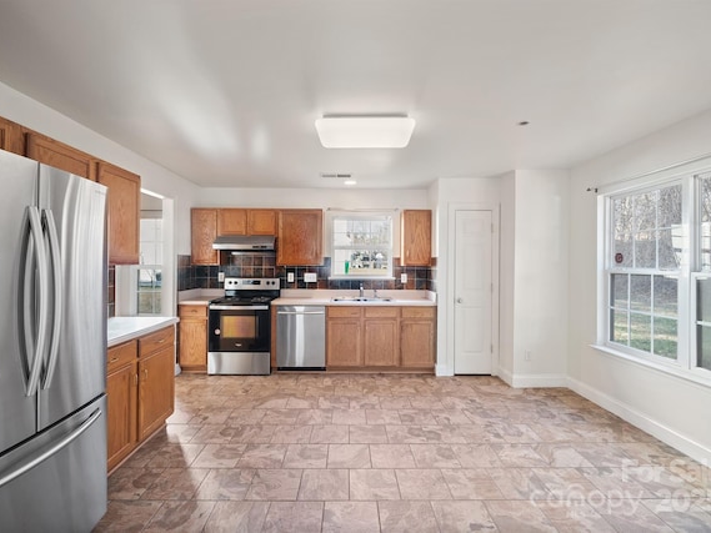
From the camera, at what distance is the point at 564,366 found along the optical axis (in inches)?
160

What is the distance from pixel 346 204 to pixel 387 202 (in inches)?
22.6

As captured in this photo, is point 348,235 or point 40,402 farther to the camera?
point 348,235

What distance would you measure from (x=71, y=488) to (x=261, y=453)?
121 centimetres

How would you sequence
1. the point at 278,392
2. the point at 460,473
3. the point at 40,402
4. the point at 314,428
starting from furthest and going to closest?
the point at 278,392
the point at 314,428
the point at 460,473
the point at 40,402

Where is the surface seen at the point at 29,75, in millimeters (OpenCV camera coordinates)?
(-1816, -1065, 2004)

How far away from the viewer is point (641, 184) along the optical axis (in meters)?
3.07

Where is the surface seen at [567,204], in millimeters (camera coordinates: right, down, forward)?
(2316, -683, 4006)

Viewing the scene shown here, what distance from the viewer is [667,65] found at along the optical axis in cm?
191

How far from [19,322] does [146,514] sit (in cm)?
129

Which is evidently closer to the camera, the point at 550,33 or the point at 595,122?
the point at 550,33

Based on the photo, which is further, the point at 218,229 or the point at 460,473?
the point at 218,229

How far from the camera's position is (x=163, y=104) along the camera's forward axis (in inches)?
92.0

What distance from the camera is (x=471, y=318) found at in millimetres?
4491

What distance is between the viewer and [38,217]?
1392mm

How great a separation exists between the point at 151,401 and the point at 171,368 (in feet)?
1.16

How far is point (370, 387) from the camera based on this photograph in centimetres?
407

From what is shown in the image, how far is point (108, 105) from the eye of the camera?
2.37 meters

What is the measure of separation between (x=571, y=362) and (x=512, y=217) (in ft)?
5.57

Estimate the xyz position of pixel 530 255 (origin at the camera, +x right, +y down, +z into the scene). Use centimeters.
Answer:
(192, -13, 403)

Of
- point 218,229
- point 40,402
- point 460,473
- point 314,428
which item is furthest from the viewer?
point 218,229

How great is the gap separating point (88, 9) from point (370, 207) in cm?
380

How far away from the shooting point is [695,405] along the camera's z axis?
2587mm
